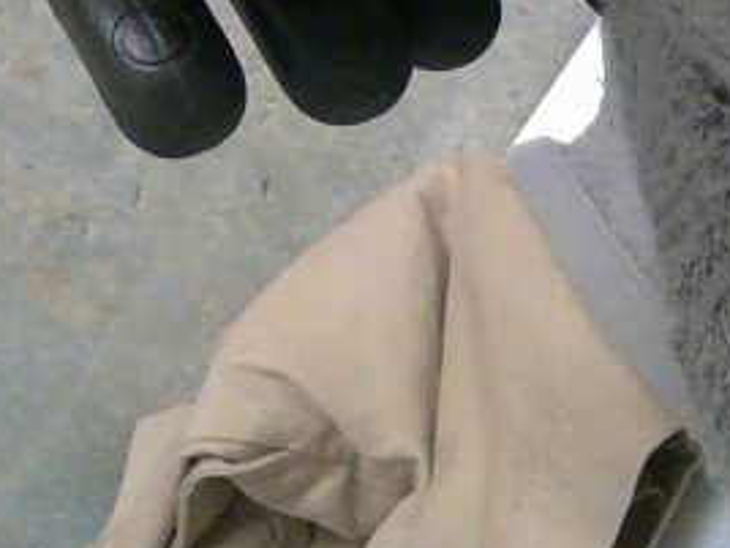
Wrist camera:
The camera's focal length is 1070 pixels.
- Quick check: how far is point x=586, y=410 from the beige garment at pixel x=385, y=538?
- 103 mm
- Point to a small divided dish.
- This photo doesn't show any small divided dish.
